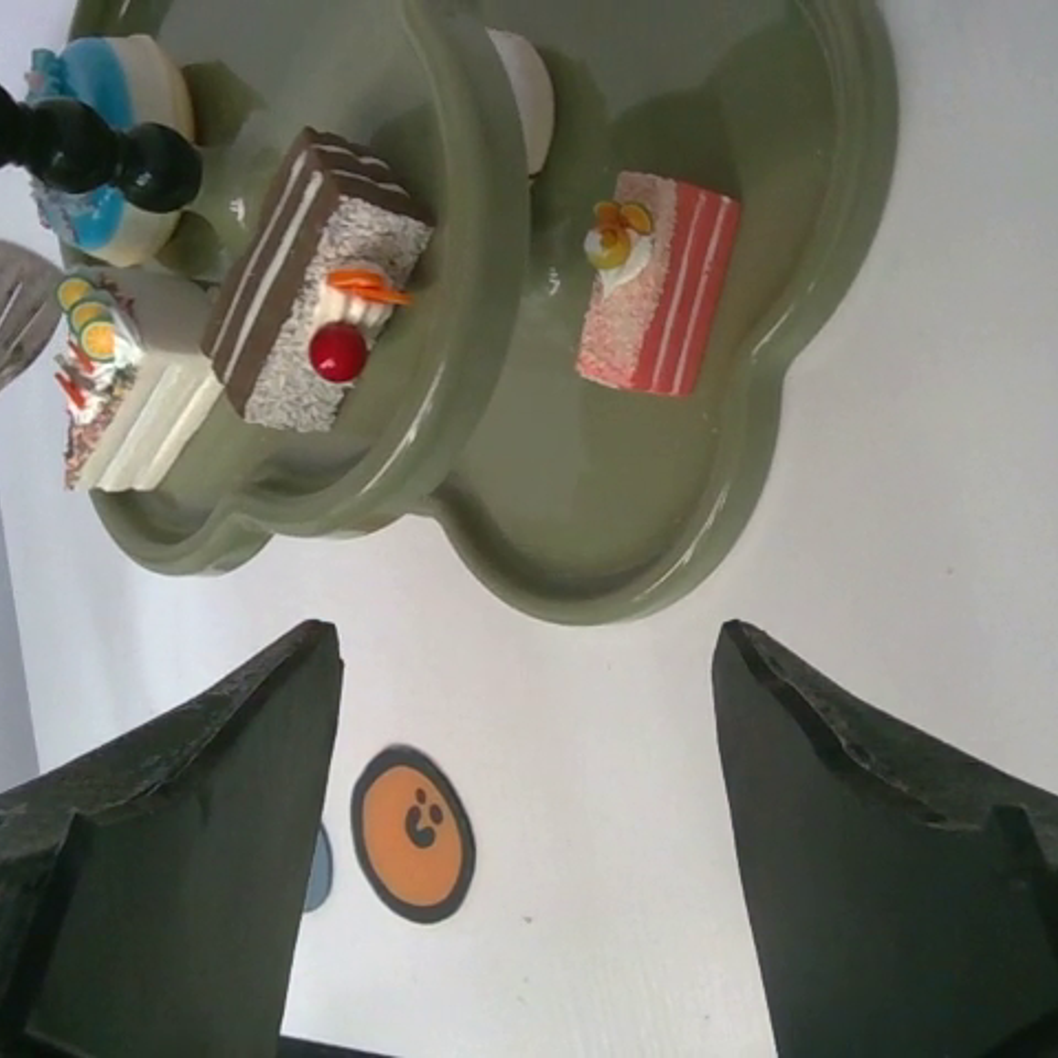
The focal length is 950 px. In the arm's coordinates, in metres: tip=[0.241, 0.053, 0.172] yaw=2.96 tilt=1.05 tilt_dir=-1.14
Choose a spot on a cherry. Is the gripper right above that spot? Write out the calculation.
Cherry: pixel (338, 347)
Where the gripper would land: (948, 547)
Error right in the image ≈ -0.077 m
Error up in the image ≈ 0.051 m
Image right, in the arm's axes = (cos(yaw), sin(yaw)) = (cos(2.96), sin(2.96)) = (-0.984, 0.181)
Image up, in the arm's axes = (-sin(yaw), cos(yaw)) = (-0.181, -0.984)
Move = error right × image right + error up × image up = -0.077 × (-0.984, 0.181) + 0.051 × (-0.181, -0.984) = (0.067, -0.064) m
Goal = tip + move = (0.241, 0.053) + (0.067, -0.064) = (0.308, -0.011) m
Distance to move = √(0.067² + (-0.064)²) = 0.093 m
Lined up (within 0.02 m)? 0.093 ≥ 0.02, so no
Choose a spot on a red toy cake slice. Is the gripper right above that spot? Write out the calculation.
Red toy cake slice: pixel (662, 236)
Where the gripper would land: (948, 547)
Error right in the image ≈ -0.077 m
Error up in the image ≈ 0.091 m
Image right, in the arm's axes = (cos(yaw), sin(yaw)) = (cos(2.96), sin(2.96)) = (-0.984, 0.181)
Image up, in the arm's axes = (-sin(yaw), cos(yaw)) = (-0.181, -0.984)
Move = error right × image right + error up × image up = -0.077 × (-0.984, 0.181) + 0.091 × (-0.181, -0.984) = (0.059, -0.103) m
Goal = tip + move = (0.241, 0.053) + (0.059, -0.103) = (0.300, -0.050) m
Distance to move = √(0.059² + (-0.103)²) = 0.119 m
Lined up (within 0.02 m)? 0.119 ≥ 0.02, so no
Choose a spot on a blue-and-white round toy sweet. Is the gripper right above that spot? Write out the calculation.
Blue-and-white round toy sweet: pixel (111, 71)
Where the gripper would land: (948, 547)
Error right in the image ≈ -0.183 m
Error up in the image ≈ 0.136 m
Image right, in the arm's axes = (cos(yaw), sin(yaw)) = (cos(2.96), sin(2.96)) = (-0.984, 0.181)
Image up, in the arm's axes = (-sin(yaw), cos(yaw)) = (-0.181, -0.984)
Move = error right × image right + error up × image up = -0.183 × (-0.984, 0.181) + 0.136 × (-0.181, -0.984) = (0.155, -0.167) m
Goal = tip + move = (0.241, 0.053) + (0.155, -0.167) = (0.396, -0.114) m
Distance to move = √(0.155² + (-0.167)²) = 0.228 m
Lined up (within 0.02 m)? 0.228 ≥ 0.02, so no
